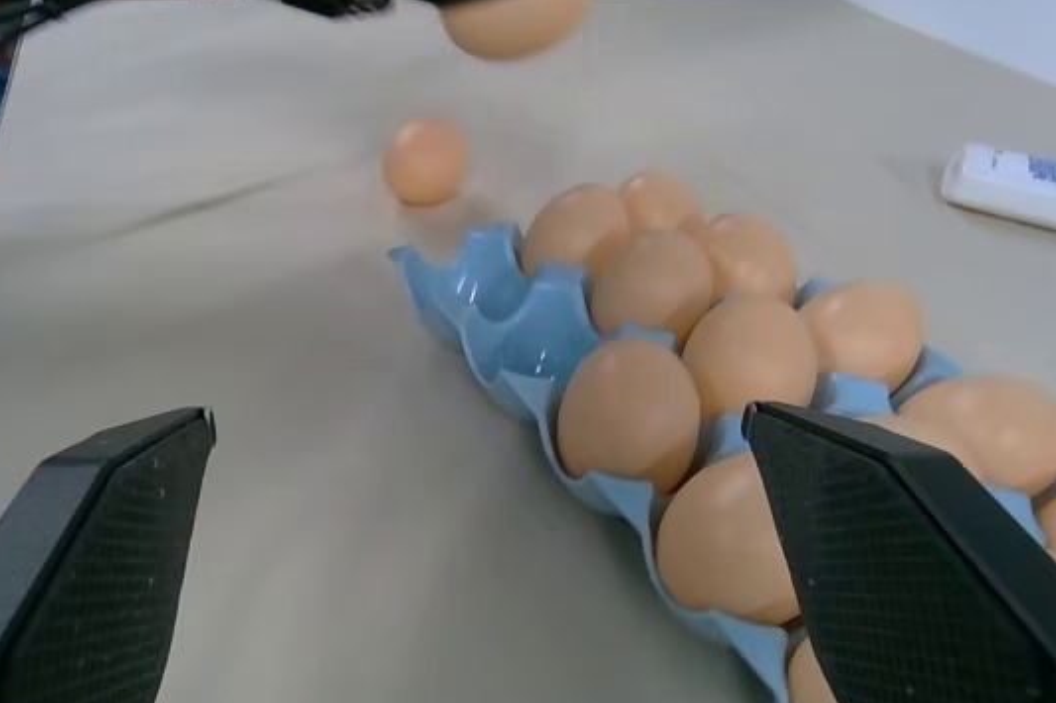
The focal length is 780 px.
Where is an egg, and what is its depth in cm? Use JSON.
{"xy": [629, 401], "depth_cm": 22.3}
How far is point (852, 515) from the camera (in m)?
0.08
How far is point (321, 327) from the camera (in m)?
0.31
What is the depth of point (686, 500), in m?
0.20
